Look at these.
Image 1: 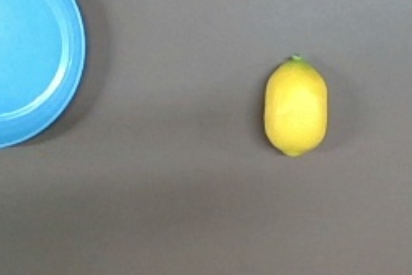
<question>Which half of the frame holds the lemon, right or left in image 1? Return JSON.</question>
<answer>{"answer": "right"}</answer>
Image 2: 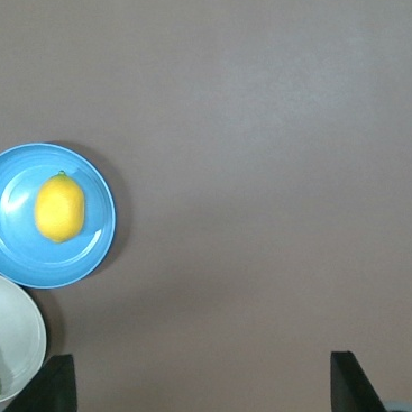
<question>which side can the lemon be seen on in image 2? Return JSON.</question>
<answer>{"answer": "left"}</answer>
